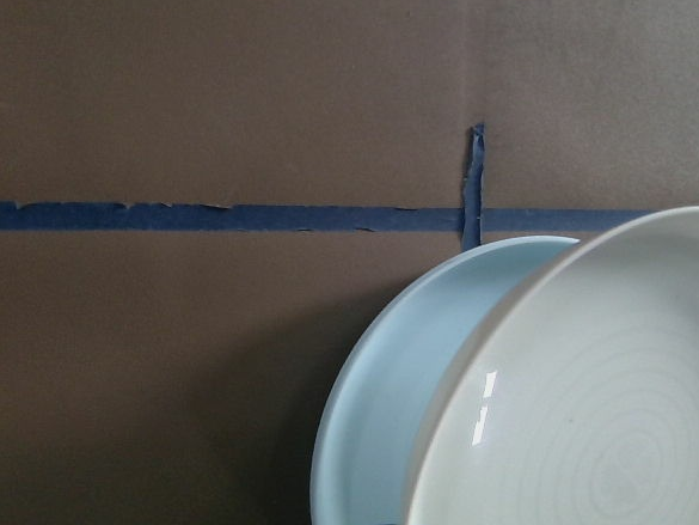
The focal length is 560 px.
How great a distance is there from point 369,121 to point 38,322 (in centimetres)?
13.5

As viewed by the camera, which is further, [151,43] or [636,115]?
[636,115]

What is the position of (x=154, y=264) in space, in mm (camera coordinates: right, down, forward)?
(-68, 1, 197)

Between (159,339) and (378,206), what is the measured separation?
93mm

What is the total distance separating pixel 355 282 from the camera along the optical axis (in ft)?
0.707

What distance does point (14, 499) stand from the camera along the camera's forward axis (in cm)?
19.3

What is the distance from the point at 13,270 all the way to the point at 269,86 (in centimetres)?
10.6

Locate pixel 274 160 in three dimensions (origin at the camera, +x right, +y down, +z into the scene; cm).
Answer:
(-2.7, -3.7, 20.4)

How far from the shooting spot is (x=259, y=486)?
0.212 meters

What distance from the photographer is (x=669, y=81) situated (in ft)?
0.796

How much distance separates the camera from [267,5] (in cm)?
20.0

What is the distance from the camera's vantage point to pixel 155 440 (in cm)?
20.2

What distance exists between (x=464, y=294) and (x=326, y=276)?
0.052 metres

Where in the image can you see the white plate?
[613, 414]

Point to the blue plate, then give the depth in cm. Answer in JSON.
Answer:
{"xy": [380, 414], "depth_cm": 20.7}

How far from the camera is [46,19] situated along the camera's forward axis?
18.3cm

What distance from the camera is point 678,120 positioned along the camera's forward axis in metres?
0.245

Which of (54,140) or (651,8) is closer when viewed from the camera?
(54,140)
